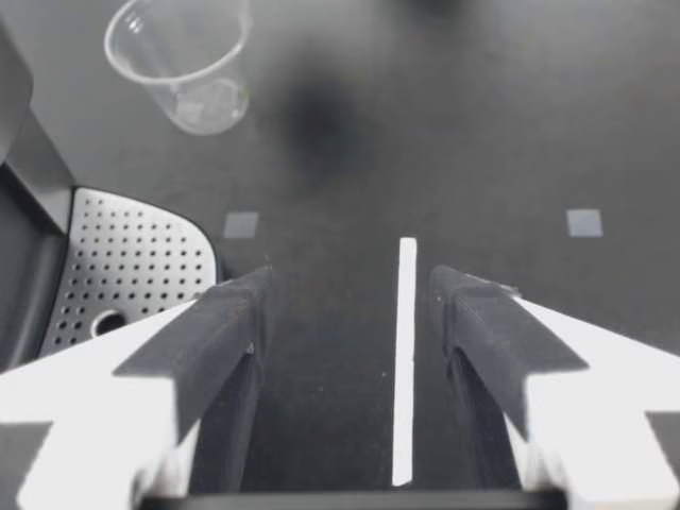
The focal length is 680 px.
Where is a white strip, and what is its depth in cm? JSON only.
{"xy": [402, 436], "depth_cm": 35.7}
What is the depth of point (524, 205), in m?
0.418
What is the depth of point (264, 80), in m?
0.489
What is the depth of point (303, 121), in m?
0.467
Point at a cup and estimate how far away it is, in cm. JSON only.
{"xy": [177, 48], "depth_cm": 46.4}
